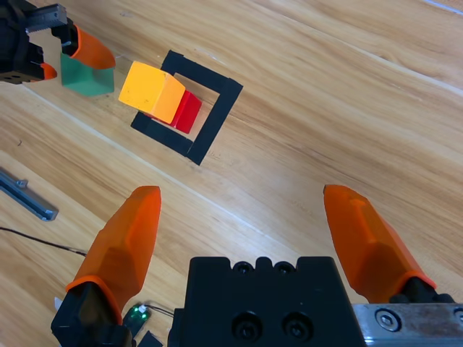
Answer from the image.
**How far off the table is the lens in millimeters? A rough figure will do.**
The camera is at 309 millimetres.

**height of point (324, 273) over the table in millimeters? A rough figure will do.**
Its height is 227 millimetres.

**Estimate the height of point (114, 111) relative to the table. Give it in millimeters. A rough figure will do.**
Its height is 0 millimetres.

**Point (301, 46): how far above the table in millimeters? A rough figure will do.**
It's 0 millimetres up.

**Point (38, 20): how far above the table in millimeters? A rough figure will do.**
Its height is 111 millimetres.

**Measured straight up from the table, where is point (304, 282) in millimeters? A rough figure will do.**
It's 231 millimetres up.

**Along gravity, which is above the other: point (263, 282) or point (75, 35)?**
It's point (263, 282).

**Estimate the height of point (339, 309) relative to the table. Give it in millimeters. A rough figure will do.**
It's 236 millimetres up.

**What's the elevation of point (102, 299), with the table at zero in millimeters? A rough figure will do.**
Its height is 234 millimetres.

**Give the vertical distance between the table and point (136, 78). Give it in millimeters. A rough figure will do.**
It's 79 millimetres up.

